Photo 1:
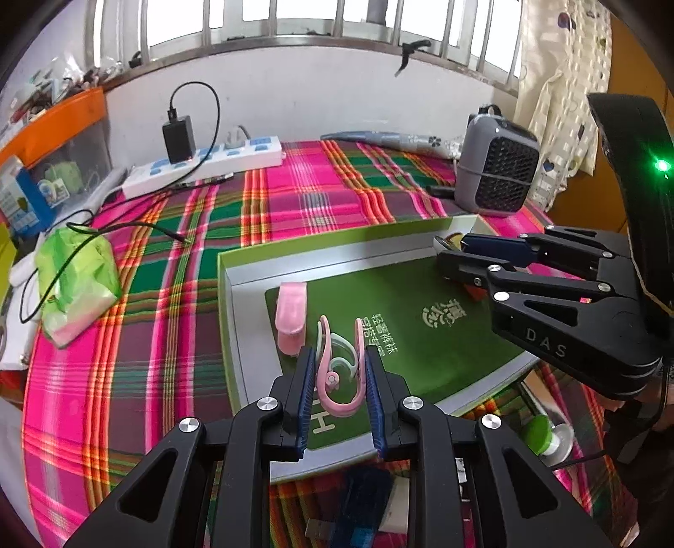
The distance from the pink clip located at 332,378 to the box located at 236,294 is 0.113m.
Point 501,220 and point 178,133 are 0.464m apart.
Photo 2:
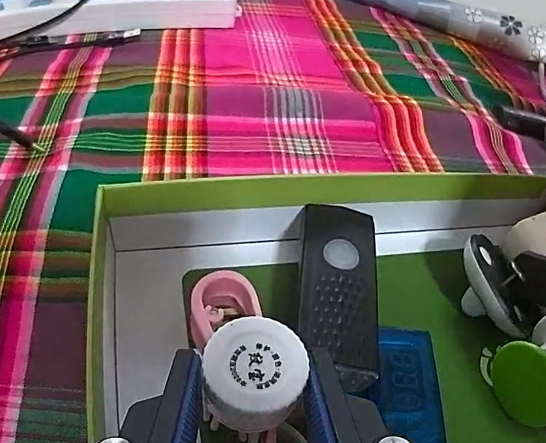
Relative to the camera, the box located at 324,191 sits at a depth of 0.165m.
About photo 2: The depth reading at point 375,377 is 0.124m.
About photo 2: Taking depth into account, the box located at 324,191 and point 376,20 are 0.299m apart.
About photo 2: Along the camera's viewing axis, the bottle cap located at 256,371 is 0.106m out.
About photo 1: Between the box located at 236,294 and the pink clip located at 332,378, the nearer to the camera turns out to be the pink clip.
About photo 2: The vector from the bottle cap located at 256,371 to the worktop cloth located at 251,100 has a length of 0.174m.
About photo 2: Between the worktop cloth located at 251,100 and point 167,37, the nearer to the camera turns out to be the worktop cloth located at 251,100.
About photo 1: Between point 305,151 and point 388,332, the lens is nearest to point 388,332.
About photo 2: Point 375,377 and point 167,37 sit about 0.270m from each other.
